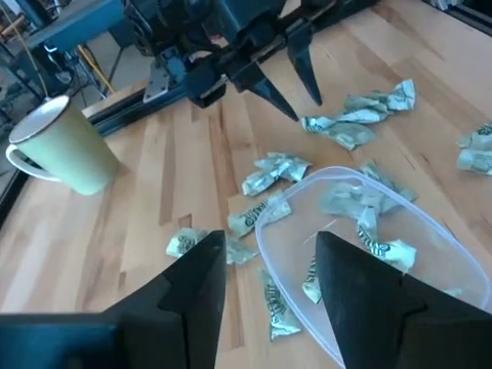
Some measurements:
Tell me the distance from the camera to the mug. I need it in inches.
About 16.1 inches.
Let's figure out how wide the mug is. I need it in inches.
About 5.2 inches.
